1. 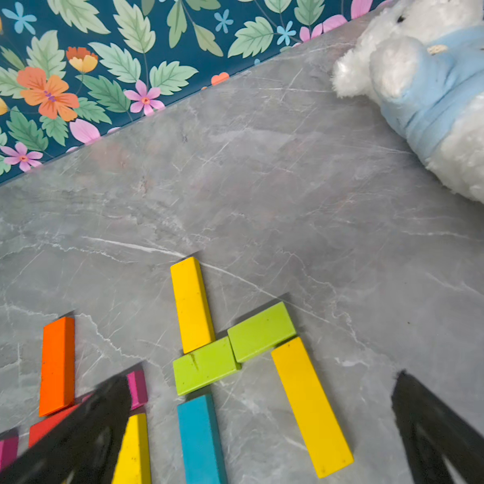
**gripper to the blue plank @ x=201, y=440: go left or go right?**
left

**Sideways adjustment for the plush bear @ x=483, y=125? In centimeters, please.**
right 16.5

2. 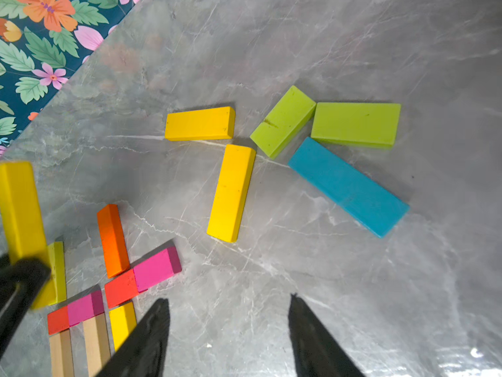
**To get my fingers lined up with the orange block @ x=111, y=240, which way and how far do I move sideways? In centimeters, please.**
left 15.0

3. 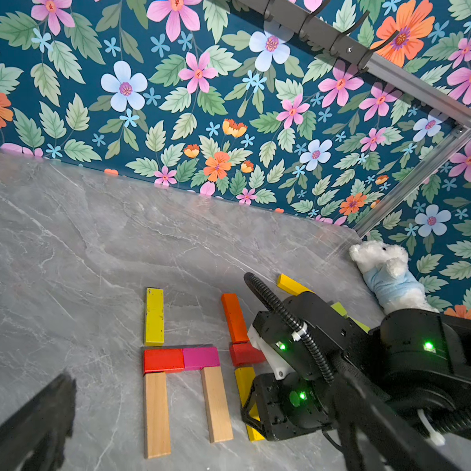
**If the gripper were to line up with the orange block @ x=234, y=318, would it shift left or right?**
right

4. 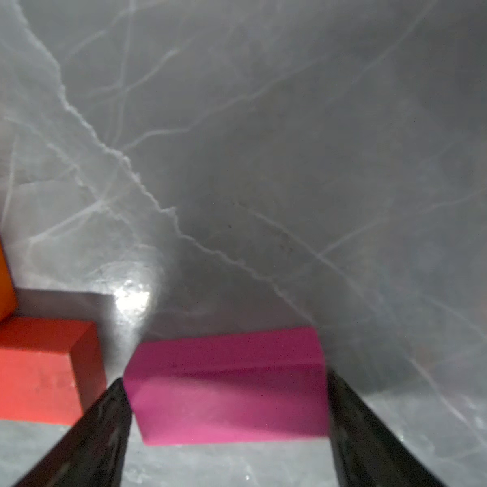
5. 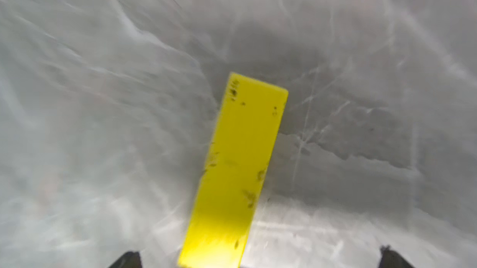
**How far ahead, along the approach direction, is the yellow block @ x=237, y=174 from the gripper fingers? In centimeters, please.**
3.7

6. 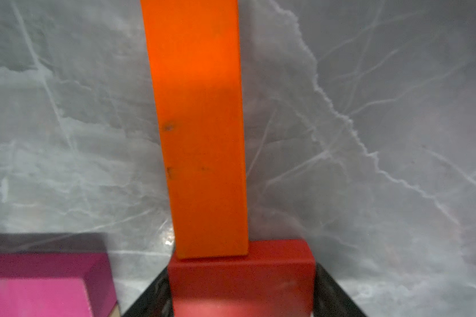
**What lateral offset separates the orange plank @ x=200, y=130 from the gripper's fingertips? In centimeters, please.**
left 1.2

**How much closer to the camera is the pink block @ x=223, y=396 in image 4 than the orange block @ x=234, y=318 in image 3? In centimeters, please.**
40.0

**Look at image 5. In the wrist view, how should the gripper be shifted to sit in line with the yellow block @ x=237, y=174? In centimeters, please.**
left 0.6, then up 1.2

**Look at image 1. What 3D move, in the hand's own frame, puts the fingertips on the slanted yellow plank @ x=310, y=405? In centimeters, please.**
right 4.7, then down 12.4, then forward 7.8

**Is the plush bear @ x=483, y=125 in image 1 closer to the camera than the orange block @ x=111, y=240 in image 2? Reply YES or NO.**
YES

